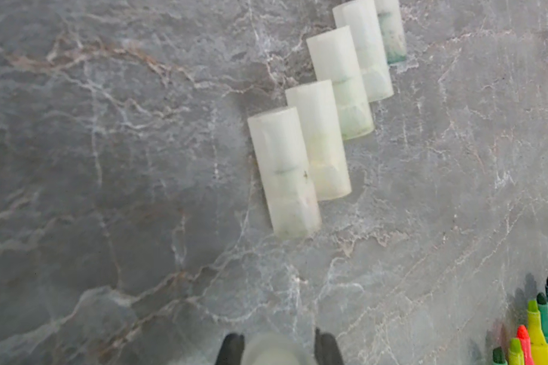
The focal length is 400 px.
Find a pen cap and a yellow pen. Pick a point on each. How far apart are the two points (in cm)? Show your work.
Pen cap: pixel (330, 45), depth ≈ 13.6 cm
Yellow pen: pixel (541, 351), depth ≈ 25.7 cm
Gap in the image plane ≈ 22.0 cm
Depth gap = 25.7 - 13.6 = 12.1 cm
Straight-line distance = sqrt(gap in the image plane^2 + depth gap^2) = sqrt(22.0^2 + 12.1^2) = 25.1 cm
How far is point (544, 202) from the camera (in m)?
0.315
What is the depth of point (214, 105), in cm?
11.5
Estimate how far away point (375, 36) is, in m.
0.147
